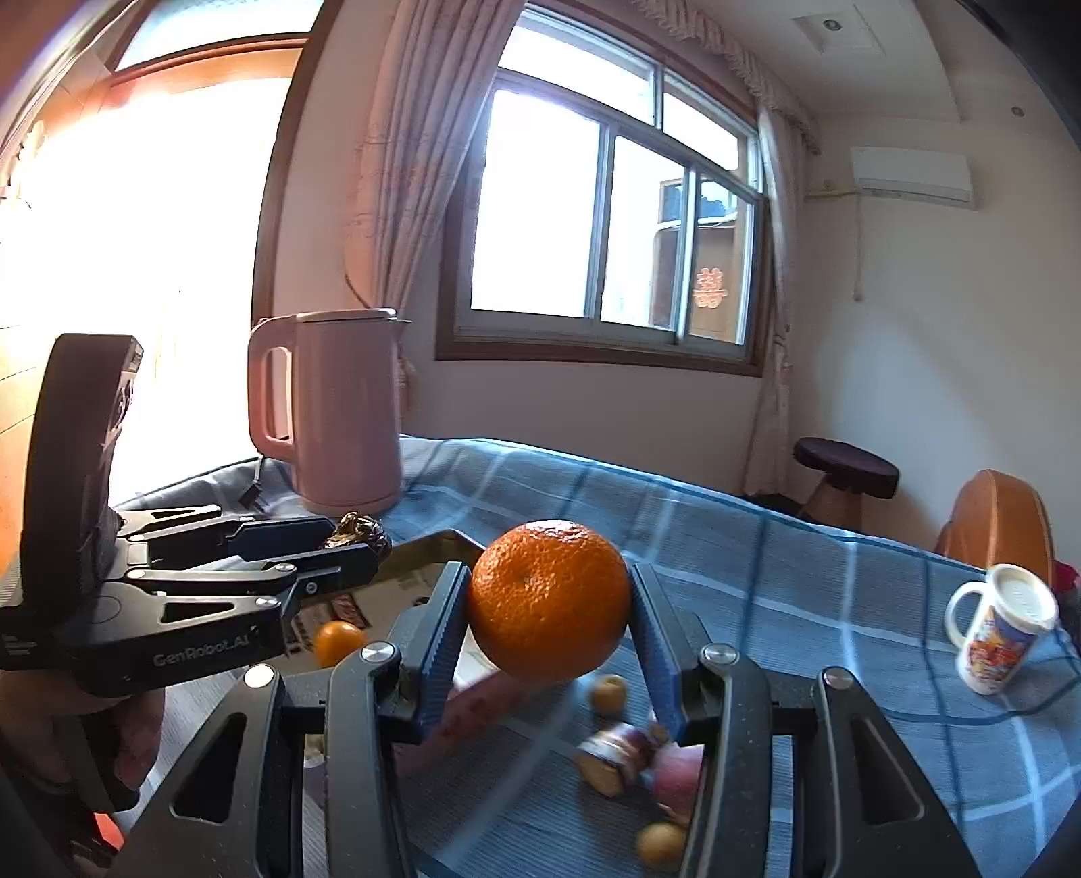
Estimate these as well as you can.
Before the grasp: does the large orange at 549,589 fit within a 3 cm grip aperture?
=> No.
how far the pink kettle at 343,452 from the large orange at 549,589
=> 38.9 cm.
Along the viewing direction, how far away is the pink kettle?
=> 41.5 cm.
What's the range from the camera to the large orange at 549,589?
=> 9.7 cm.
